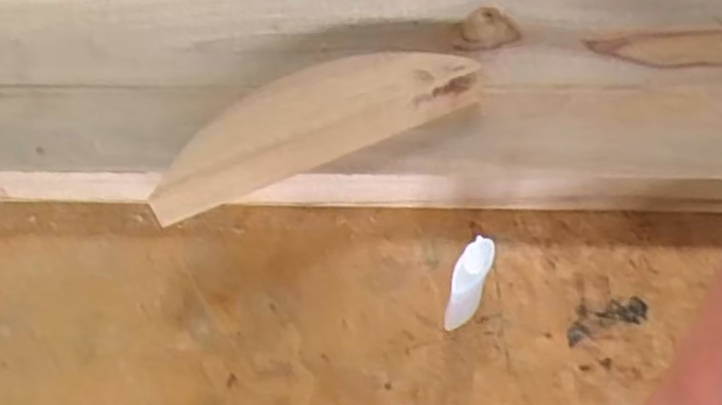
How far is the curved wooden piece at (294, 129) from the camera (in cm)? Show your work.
Edge pixels: (149, 197), (480, 65)
Actual size ≈ 27.2 cm
Size in the image = √((480 − 149)² + (197 − 65)²) = 356 px
Focal length ≈ 770 px
Distance from the camera = focal length × actual size / size in the image = 770 × 27.2 / 356 = 58.8 cm
